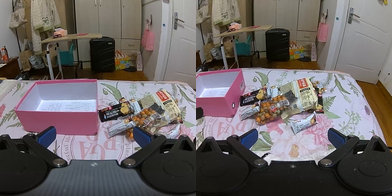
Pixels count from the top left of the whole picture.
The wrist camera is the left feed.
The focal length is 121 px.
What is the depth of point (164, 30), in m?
1.05
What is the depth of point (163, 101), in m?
0.43
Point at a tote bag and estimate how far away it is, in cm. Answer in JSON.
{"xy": [18, 17], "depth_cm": 120.9}
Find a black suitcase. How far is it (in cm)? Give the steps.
Position in the image: (102, 55)
Endpoints: (90, 55), (115, 54)
Apparent size = √((115 - 90)² + (55 - 54)²) = 25 px
True size ≈ 36.2 cm
Distance = focal length · true size / apparent size = 121 · 36.2 / 25 = 175.2 cm
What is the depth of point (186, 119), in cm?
40.9
